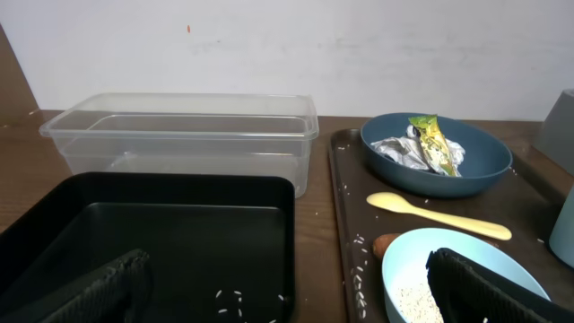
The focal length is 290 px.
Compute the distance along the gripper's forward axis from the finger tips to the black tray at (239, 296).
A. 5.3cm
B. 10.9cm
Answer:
B.
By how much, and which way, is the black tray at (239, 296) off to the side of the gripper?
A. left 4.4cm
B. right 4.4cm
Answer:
A.
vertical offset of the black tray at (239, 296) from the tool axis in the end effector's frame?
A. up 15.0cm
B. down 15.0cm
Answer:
B.
